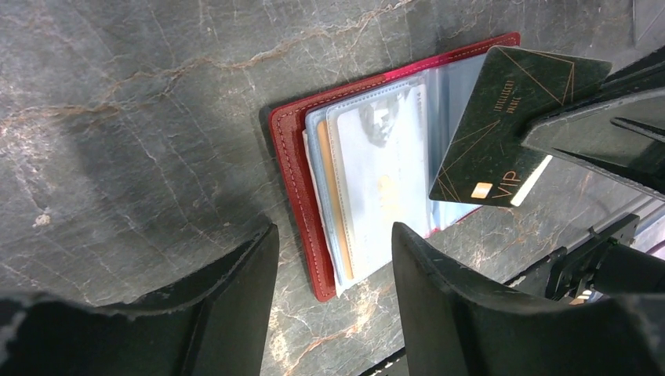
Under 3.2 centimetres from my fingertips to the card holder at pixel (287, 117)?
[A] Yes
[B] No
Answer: [B]
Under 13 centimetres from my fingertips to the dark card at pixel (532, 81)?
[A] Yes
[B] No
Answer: [A]
